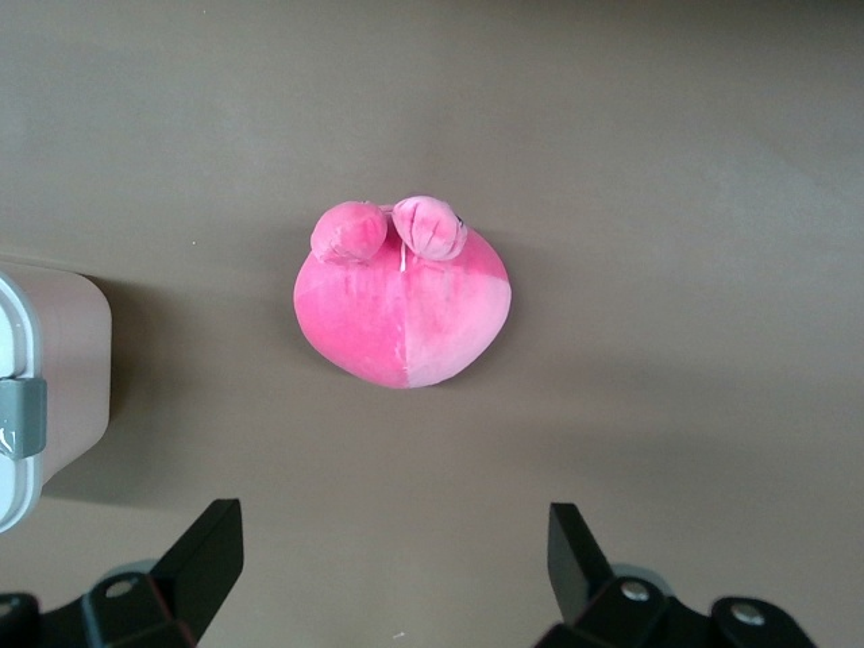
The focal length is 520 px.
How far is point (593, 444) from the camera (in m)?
0.56
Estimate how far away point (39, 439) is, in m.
0.42
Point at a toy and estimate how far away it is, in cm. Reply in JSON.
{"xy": [402, 290], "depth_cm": 39.9}
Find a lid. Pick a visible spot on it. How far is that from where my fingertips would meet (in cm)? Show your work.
Where the fingertips would meet: pixel (401, 516), depth: about 16.4 cm
Lid: pixel (22, 385), depth: about 39.7 cm
Forward = object depth - fingertip depth = 39.7 - 16.4 = 23.3 cm
Right of the fingertips: about -30.7 cm
Down from the fingertips: about -1.4 cm
Straight-line distance = sqrt(forward^2 + right^2 + down^2) = sqrt(23.3^2 + (-30.7)^2 + (-1.4)^2) = 38.6 cm
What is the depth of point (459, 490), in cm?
57.0
